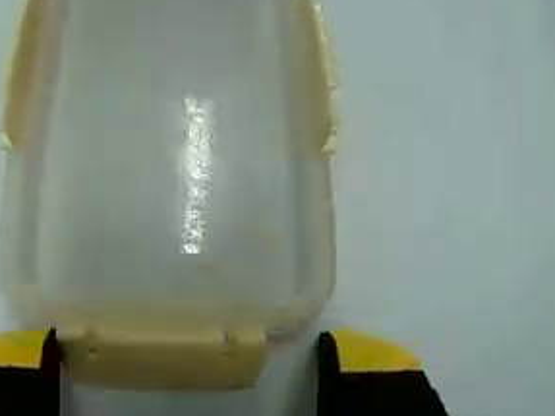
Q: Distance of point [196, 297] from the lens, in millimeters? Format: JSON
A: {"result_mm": 120}
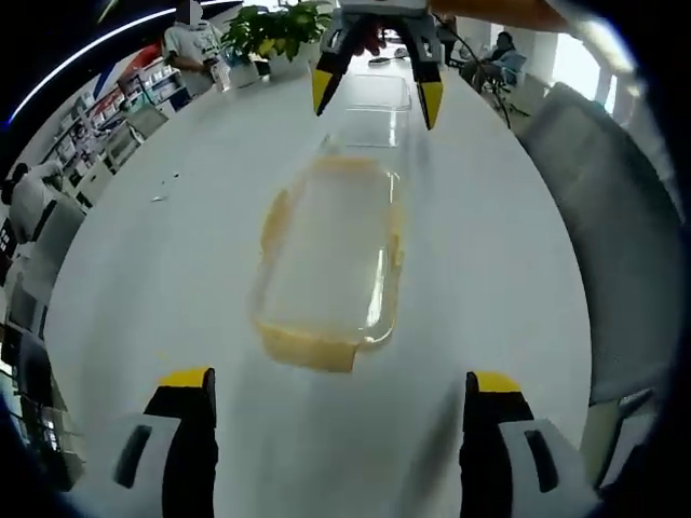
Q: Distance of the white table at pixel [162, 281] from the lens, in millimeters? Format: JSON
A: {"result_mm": 193}
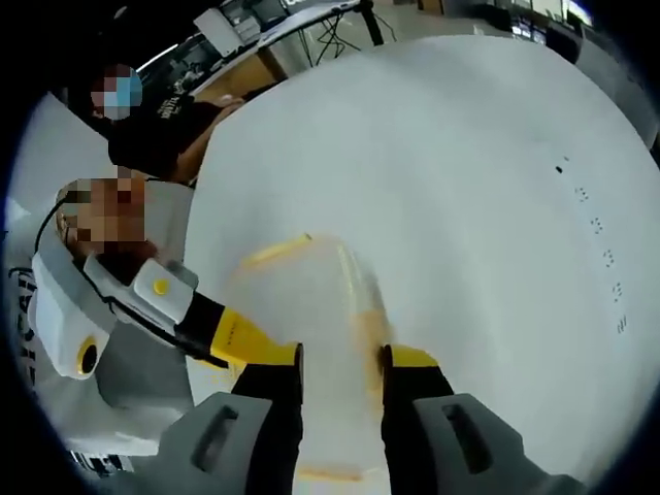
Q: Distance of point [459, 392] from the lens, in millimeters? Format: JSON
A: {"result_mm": 137}
